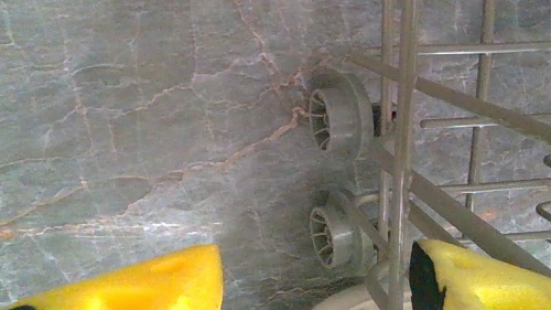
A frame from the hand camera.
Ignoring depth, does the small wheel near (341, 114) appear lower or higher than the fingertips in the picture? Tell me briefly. The small wheel near (341, 114) is higher in the picture.
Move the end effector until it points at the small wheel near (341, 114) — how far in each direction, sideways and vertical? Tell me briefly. The move is 9 millimetres to the right and 1 millimetre up.
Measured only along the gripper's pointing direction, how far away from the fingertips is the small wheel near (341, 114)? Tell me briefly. Approximately 69 millimetres.
